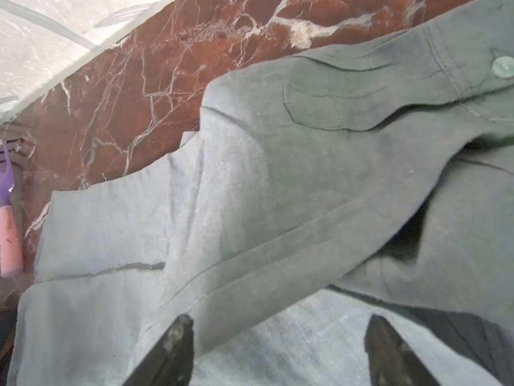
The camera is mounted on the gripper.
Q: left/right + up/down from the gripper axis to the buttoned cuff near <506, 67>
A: 12.0 centimeters right, 5.8 centimeters up
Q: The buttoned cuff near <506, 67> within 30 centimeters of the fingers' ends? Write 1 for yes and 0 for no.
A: 1
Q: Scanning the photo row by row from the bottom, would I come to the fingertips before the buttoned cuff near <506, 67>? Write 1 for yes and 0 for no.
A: 1
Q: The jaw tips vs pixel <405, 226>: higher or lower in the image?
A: lower
